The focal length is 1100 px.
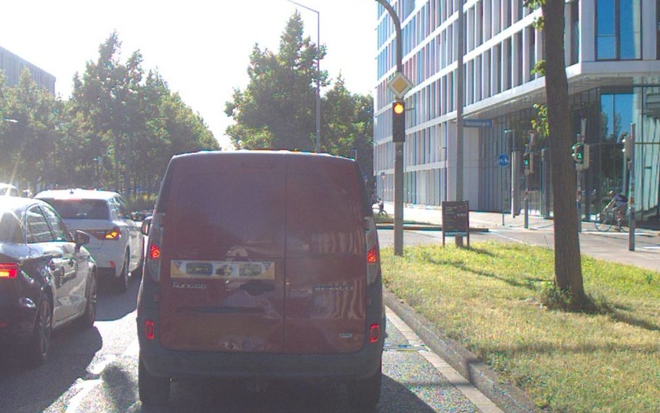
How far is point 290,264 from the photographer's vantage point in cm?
746

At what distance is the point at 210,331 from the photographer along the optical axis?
7.51 m

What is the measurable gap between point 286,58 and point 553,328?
57442mm

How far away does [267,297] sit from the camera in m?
7.47

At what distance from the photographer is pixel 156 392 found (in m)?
7.64

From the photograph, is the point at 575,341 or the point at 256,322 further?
the point at 575,341

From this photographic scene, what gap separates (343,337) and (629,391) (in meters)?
2.07

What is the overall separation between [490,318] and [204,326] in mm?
5313

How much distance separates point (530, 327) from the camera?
1139 cm

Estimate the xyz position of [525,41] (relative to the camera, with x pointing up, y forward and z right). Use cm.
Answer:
(856, 6042, 1061)

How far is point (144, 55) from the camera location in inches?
2696

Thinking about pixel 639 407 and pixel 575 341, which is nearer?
pixel 639 407

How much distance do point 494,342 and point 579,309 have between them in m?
3.64

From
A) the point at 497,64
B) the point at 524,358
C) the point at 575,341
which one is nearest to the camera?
the point at 524,358

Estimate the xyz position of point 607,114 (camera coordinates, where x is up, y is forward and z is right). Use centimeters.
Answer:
(432, 5451, 1355)

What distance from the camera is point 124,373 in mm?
9197

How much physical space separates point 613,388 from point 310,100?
58662mm

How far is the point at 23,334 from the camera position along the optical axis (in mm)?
8912

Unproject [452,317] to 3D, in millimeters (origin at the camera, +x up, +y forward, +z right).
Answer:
(-1166, 12274, 1348)

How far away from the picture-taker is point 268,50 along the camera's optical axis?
229 feet

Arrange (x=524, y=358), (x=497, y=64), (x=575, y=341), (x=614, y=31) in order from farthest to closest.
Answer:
1. (x=497, y=64)
2. (x=614, y=31)
3. (x=575, y=341)
4. (x=524, y=358)

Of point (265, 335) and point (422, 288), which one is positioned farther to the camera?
point (422, 288)

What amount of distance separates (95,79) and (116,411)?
62.8 metres
